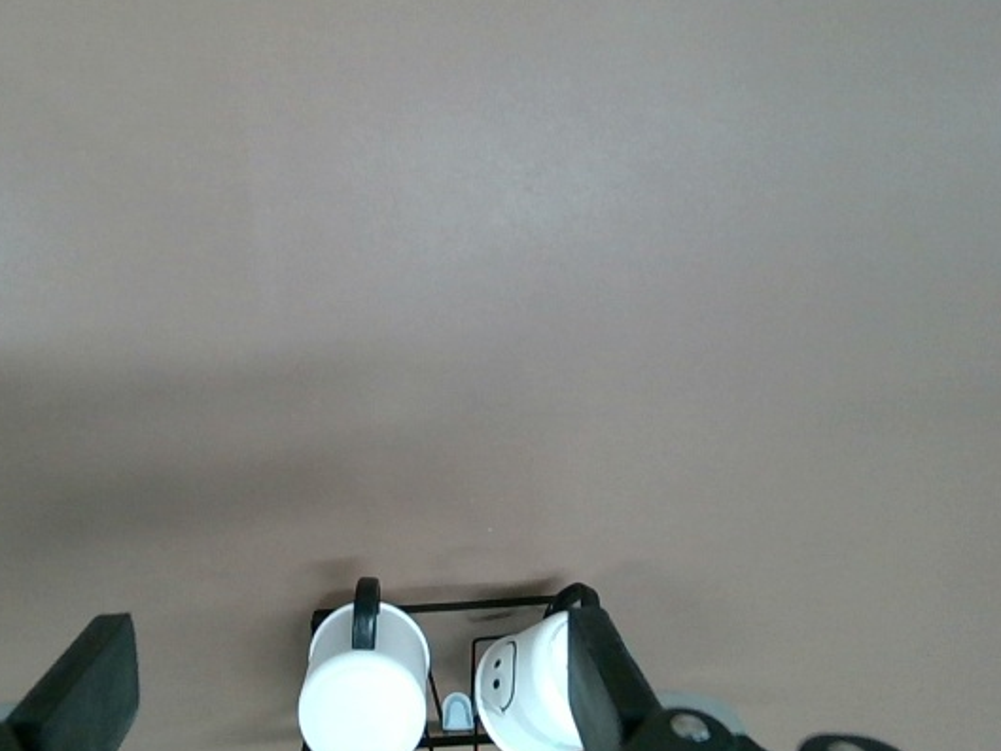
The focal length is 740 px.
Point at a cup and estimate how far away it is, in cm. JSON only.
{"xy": [362, 712], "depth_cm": 49.0}
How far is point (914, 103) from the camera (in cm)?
57.9
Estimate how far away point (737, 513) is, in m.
0.628
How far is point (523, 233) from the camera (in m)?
0.595
